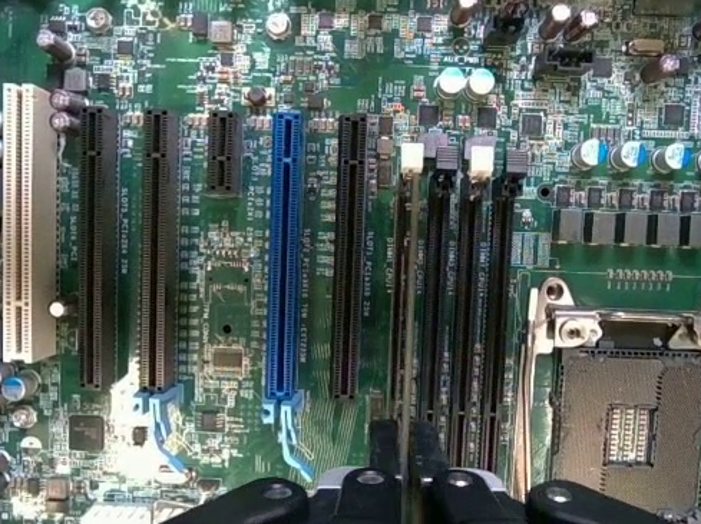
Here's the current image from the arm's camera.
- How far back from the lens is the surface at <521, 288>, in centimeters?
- 18.4 cm, roughly.
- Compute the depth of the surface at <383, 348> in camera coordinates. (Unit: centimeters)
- 18.6 cm from the camera.
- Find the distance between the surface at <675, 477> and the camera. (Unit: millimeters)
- It's about 184 mm away.
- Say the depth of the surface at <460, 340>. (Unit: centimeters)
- 18.2 cm from the camera.
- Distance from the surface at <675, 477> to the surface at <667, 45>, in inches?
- Estimated: 5.6 in.
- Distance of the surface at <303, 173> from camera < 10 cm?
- no
